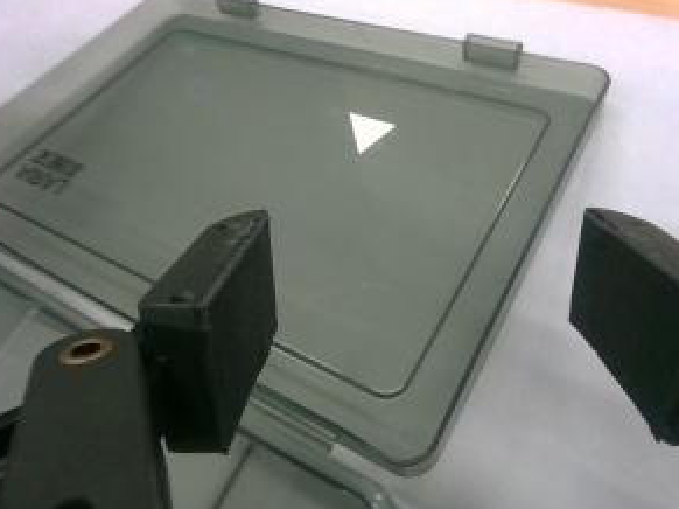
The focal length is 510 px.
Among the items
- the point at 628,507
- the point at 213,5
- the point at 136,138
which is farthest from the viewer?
the point at 213,5

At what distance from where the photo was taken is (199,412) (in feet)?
0.240

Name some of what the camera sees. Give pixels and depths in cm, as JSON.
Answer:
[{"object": "lid", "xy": [281, 173], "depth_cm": 18.4}]

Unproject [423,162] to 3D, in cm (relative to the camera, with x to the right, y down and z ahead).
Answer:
(2.8, -3.1, 16.8)

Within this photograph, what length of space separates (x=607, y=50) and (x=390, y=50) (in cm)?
7.9

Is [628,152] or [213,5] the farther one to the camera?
[213,5]

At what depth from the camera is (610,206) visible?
0.468 ft

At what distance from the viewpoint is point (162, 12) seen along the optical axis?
25.5cm

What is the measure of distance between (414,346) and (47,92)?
8.44 inches

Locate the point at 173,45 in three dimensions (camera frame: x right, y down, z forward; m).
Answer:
(-0.075, -0.095, 0.239)

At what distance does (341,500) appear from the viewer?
127 millimetres

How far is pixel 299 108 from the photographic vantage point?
0.197m

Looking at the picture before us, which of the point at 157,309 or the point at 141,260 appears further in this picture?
the point at 141,260

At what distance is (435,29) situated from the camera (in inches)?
7.74

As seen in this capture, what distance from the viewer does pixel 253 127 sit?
0.199 metres

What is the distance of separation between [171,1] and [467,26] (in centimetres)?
15.1

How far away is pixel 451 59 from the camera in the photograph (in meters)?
0.187

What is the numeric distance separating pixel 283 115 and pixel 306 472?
0.421 ft
